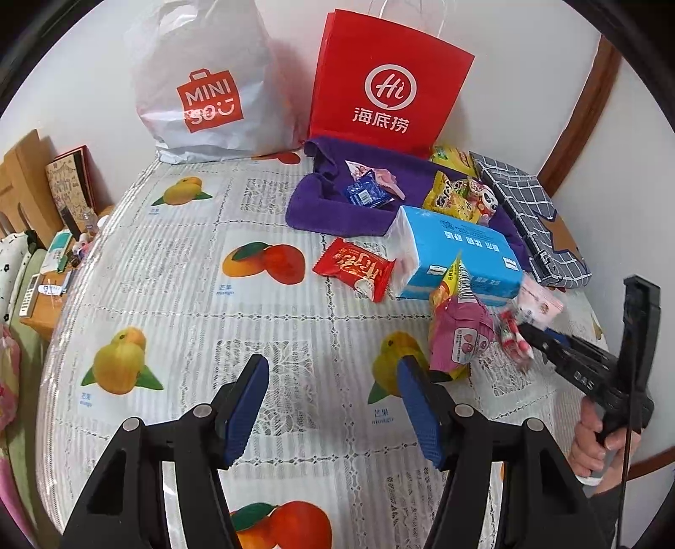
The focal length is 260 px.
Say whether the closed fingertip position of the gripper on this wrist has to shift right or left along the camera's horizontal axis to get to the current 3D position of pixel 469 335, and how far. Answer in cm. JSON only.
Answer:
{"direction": "right", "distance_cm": 10.2}

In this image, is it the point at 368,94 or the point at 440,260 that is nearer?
the point at 440,260

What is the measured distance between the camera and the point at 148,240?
239 millimetres

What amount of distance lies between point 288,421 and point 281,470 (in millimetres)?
38

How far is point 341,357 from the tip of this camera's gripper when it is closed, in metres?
0.081

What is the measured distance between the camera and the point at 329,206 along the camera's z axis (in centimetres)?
27.0

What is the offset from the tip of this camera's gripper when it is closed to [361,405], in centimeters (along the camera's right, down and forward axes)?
(2.2, 5.1, 5.4)

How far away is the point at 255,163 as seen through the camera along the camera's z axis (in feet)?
1.177

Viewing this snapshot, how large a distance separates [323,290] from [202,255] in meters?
0.131

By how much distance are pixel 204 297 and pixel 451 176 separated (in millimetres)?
468

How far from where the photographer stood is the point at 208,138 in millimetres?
313

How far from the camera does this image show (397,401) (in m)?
0.189

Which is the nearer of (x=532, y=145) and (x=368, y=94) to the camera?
(x=368, y=94)

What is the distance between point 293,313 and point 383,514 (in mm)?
185

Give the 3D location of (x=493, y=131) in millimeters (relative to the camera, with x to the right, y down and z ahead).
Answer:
(400, -403, 458)

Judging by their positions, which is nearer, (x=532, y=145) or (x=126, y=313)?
(x=126, y=313)

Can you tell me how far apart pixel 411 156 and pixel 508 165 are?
0.312m

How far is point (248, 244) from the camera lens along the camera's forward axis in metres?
0.261

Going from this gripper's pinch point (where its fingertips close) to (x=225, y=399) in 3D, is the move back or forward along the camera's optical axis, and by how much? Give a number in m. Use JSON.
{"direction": "back", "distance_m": 0.050}

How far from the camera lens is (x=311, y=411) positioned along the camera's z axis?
0.579 ft

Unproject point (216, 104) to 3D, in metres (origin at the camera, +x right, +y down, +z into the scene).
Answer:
(-0.167, -0.271, 0.271)

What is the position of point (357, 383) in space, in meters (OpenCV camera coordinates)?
(0.020, 0.072, 0.197)

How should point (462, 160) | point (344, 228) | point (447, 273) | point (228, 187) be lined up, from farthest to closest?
point (462, 160)
point (228, 187)
point (344, 228)
point (447, 273)

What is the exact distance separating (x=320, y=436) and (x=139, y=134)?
0.663 meters

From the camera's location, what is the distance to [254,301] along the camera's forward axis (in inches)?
8.85

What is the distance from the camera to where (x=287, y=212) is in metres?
0.285

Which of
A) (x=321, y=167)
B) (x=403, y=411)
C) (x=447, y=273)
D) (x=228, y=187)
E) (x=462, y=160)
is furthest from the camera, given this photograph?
(x=462, y=160)
